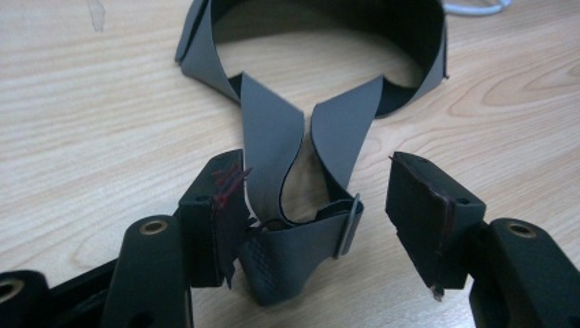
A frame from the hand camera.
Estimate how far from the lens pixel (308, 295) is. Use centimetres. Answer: 11.3cm
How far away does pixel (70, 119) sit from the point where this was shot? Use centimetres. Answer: 14.6cm
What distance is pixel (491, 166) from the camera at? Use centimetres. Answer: 15.7cm
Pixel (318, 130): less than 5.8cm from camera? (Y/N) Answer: N
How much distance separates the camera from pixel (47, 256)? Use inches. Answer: 4.4in
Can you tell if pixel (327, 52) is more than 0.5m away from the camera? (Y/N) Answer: N
